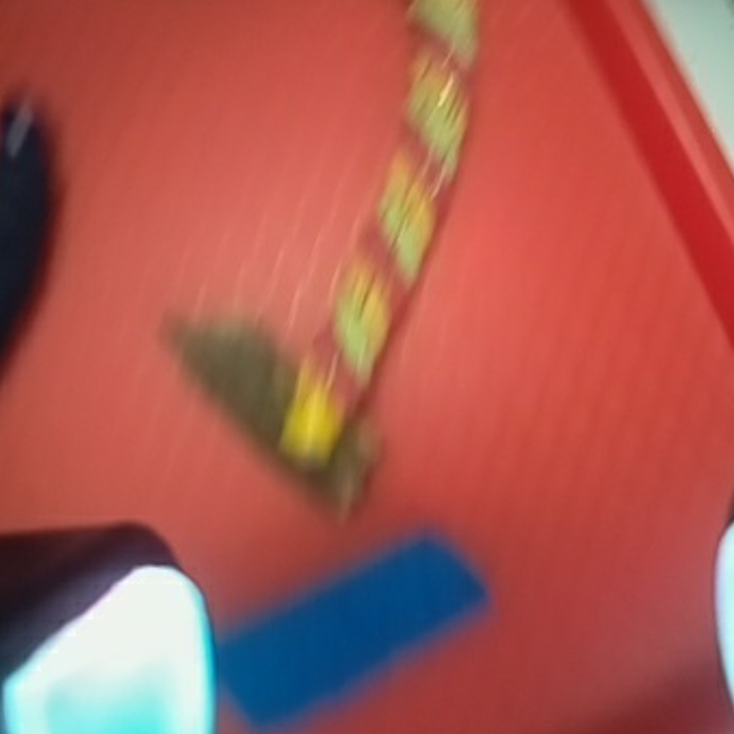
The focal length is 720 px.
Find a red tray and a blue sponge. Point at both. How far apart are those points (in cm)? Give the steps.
Red tray: pixel (553, 440), depth ≈ 21.1 cm
Blue sponge: pixel (347, 635), depth ≈ 19.6 cm
Gap in the image plane ≈ 7.8 cm
Depth gap = 21.1 - 19.6 = 1.5 cm
Distance = √(gap in the image plane² + depth gap²) = √(7.8² + 1.5²) = 7.9 cm
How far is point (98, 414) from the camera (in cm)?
19.7
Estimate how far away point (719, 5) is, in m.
0.244
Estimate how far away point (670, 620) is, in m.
0.207
